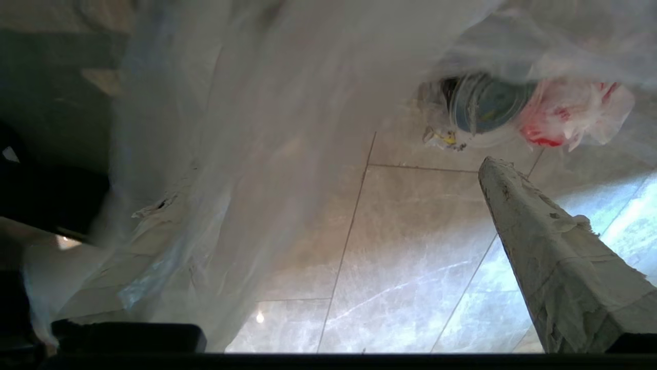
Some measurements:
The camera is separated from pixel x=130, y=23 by 19 in.
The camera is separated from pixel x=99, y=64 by 19 in.
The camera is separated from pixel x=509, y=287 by 39 in.
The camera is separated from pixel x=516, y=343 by 47 in.
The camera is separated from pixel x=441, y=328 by 41 in.
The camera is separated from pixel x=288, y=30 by 20 in.
